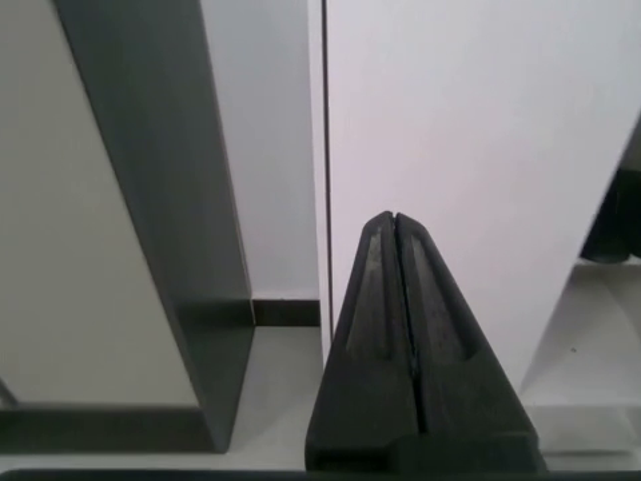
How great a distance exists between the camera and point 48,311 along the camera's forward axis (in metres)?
0.487

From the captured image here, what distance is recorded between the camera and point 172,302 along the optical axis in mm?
473

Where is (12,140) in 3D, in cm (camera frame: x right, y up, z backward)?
(-23.4, 7.6, -36.4)

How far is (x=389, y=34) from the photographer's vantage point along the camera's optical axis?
0.970ft

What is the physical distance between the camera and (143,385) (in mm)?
560

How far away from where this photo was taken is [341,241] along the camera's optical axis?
406 millimetres

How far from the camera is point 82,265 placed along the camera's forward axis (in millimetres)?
441

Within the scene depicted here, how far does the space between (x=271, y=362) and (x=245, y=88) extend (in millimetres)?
462

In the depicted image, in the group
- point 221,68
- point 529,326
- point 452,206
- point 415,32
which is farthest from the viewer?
point 221,68

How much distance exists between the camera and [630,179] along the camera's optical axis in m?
0.545

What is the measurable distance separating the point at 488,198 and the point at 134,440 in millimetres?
590

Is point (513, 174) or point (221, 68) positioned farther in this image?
point (221, 68)

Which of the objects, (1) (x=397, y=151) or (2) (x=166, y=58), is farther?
(2) (x=166, y=58)

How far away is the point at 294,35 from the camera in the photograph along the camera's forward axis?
549mm

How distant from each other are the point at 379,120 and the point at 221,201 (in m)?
0.347

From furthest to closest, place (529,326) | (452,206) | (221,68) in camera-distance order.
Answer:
(221,68)
(529,326)
(452,206)

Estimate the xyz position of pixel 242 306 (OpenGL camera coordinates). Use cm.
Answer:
(-12.9, -11.0, -75.4)

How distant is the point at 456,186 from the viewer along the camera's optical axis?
36.2 cm

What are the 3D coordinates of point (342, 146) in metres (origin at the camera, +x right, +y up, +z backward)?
(0.017, 0.073, -0.348)

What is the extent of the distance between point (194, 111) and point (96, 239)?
184mm

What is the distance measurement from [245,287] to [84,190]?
0.409 m

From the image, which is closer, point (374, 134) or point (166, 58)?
point (374, 134)

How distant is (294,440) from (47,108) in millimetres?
561
